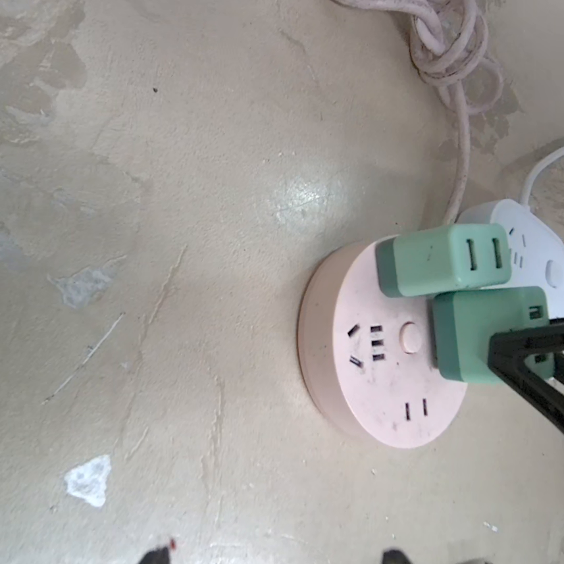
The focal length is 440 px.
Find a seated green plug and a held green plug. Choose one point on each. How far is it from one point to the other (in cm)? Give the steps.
Seated green plug: pixel (441, 260), depth ≈ 18.3 cm
Held green plug: pixel (483, 329), depth ≈ 20.3 cm
Offset in the image plane ≈ 3.9 cm
Depth offset = 20.3 - 18.3 = 2.0 cm
Distance = √(offset in the image plane² + depth offset²) = √(3.9² + 2.0²) = 4.4 cm
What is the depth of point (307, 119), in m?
0.242
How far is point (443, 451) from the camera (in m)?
0.271
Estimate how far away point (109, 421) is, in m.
0.175
